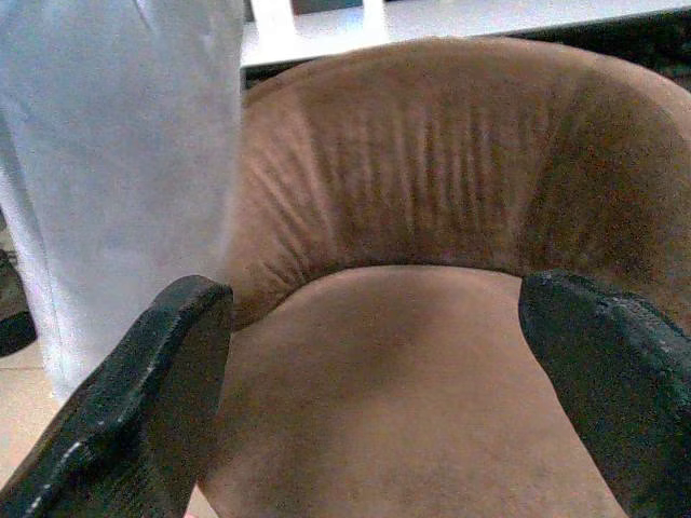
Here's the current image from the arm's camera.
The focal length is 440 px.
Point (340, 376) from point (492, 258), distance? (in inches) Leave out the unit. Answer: 13.7
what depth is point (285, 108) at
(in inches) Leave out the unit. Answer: 28.0
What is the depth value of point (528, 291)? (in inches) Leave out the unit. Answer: 4.1
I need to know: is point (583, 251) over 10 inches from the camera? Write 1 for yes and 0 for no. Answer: 1
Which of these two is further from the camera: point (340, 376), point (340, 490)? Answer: point (340, 376)
